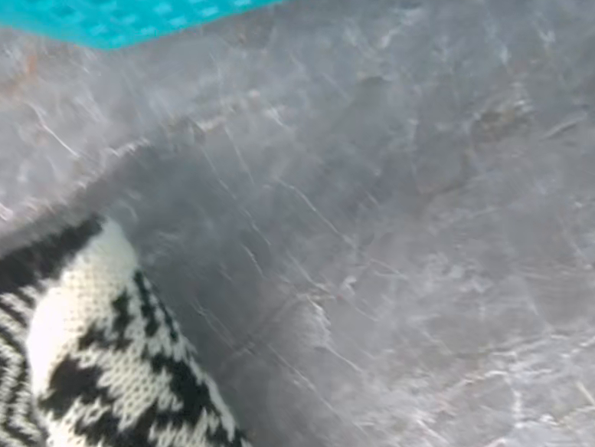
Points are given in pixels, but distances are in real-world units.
Question: Pixel (x=6, y=406) to pixel (x=372, y=114), how far?
Answer: 6.5 inches

Question: Say the depth of pixel (x=180, y=422).
Answer: 5.4 inches

Question: please estimate depth for pixel (x=109, y=83)
Answer: 7.3 inches

Question: Compute the norm of the vector from pixel (x=191, y=365) to pixel (x=180, y=422).
Answer: 0.7 inches

